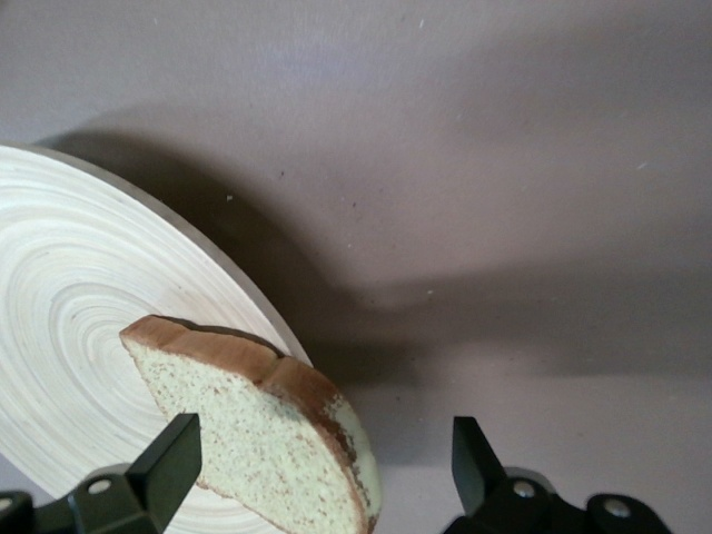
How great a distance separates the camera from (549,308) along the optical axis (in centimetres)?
17.9

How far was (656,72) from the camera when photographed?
0.133 m

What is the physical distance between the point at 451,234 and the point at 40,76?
0.211 m

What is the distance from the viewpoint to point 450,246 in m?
0.180

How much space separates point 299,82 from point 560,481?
0.741 ft

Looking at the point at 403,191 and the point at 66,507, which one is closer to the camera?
the point at 66,507

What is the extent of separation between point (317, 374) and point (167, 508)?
68mm

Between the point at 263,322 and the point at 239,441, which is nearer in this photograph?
the point at 263,322

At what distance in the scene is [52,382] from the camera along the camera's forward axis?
0.292 meters

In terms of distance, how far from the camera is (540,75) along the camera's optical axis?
143 mm

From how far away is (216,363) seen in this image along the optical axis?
7.22 inches

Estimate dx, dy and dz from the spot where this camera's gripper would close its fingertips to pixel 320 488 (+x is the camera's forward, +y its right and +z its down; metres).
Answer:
(0.016, -0.005, 0.033)

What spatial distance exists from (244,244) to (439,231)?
0.319 ft

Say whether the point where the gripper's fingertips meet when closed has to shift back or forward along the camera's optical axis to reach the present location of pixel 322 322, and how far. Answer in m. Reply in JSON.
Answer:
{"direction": "forward", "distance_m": 0.057}

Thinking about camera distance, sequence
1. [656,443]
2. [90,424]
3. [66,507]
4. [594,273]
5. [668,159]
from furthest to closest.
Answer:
[90,424]
[656,443]
[594,273]
[668,159]
[66,507]

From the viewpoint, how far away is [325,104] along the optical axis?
170mm

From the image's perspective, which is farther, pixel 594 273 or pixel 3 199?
pixel 3 199

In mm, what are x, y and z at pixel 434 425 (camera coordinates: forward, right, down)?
(227, 40, 83)

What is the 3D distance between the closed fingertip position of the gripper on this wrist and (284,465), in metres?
0.042

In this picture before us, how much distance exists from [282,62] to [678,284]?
0.566 feet

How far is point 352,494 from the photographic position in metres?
0.168

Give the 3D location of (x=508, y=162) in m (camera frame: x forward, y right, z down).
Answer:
(0.159, 0.055, -0.039)

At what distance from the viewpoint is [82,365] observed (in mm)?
278

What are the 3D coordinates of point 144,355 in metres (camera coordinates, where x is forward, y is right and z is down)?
(0.220, -0.110, 0.045)

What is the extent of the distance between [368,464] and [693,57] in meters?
0.177

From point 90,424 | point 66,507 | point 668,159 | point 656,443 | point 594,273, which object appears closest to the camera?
point 66,507

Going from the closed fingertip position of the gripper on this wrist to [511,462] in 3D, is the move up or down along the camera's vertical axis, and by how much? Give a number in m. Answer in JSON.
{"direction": "down", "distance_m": 0.040}
